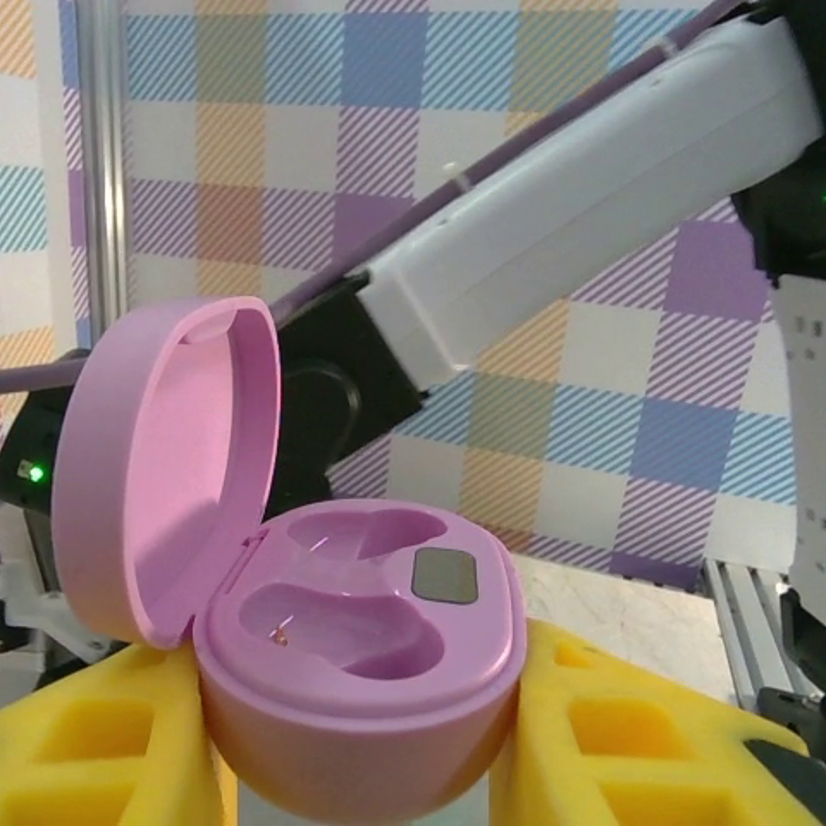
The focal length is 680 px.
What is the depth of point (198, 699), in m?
0.069
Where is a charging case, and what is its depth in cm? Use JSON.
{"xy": [382, 689], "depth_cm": 6.5}
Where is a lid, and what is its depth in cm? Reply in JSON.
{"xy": [169, 463], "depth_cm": 9.1}
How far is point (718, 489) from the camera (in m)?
0.687
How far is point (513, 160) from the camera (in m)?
0.265
